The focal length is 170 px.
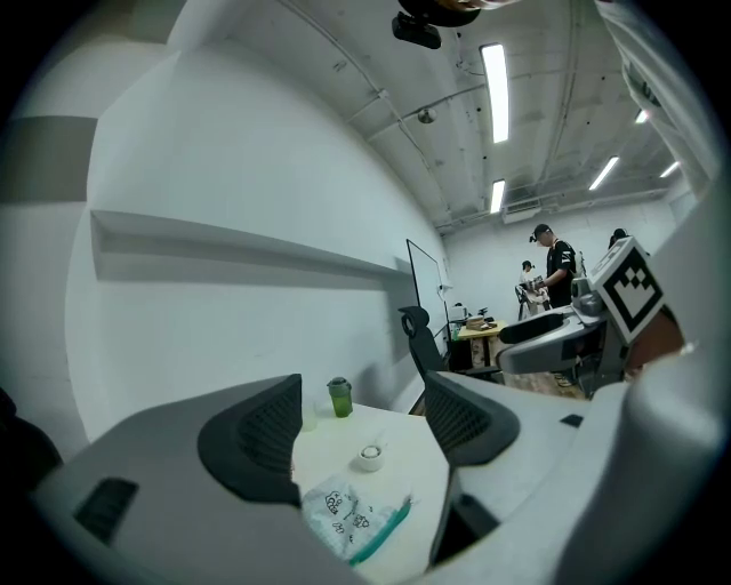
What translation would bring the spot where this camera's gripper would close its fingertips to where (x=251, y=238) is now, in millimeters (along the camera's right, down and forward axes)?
(-409, -235, 425)

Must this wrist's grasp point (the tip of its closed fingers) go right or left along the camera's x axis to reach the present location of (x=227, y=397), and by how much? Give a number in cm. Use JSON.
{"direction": "left", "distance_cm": 6.4}

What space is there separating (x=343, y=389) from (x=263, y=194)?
2.614 ft

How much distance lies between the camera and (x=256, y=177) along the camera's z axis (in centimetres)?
53.0

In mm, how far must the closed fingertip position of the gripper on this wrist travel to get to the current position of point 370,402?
1217

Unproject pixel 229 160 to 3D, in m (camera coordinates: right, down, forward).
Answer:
(-0.489, -0.464, 0.435)

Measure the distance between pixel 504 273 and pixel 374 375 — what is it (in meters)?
4.525

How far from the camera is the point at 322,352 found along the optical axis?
0.848m

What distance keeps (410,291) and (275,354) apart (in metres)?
1.768

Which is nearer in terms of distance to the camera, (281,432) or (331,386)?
(281,432)

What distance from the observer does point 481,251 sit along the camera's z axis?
409.2 centimetres

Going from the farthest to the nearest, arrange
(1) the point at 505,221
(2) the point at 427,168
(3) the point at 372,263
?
(1) the point at 505,221 > (2) the point at 427,168 > (3) the point at 372,263

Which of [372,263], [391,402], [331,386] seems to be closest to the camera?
[331,386]

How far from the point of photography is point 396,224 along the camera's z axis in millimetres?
1735

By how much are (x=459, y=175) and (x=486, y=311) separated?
10.843 feet

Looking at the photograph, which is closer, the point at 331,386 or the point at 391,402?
the point at 331,386

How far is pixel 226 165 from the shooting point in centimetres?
42.9

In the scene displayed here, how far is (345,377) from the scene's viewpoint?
3.082 feet

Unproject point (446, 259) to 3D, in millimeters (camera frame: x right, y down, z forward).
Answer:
(2206, -805, 4415)

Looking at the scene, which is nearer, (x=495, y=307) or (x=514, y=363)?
(x=514, y=363)

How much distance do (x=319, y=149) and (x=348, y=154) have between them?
0.409m

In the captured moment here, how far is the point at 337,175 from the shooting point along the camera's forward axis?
0.997 meters

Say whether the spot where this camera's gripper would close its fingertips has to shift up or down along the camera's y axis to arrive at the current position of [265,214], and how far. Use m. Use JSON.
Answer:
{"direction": "up", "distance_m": 0.329}

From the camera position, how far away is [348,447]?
411 mm

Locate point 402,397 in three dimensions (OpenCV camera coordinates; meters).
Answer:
(0.361, 1.035, 1.481)

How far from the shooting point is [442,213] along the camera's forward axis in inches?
139.38

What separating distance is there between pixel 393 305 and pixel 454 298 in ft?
11.489
